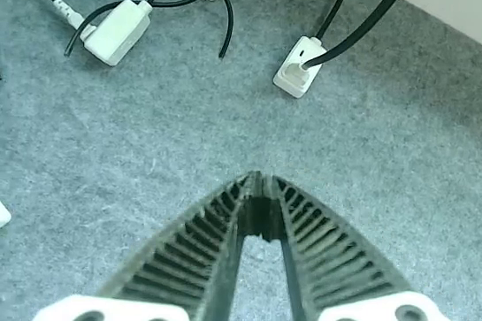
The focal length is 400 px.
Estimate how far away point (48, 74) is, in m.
0.317
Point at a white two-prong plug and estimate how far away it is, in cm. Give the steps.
Pixel: (294, 77)
Edges: (287, 55), (316, 74)
Size in the image = √((316 − 287)² + (74 − 55)²) = 35 px
True size ≈ 3.1 cm
Distance = focal length × true size ÷ size in the image = 400 × 3.1 ÷ 35 = 35.4 cm
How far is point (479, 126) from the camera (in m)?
0.410
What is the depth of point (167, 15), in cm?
36.0
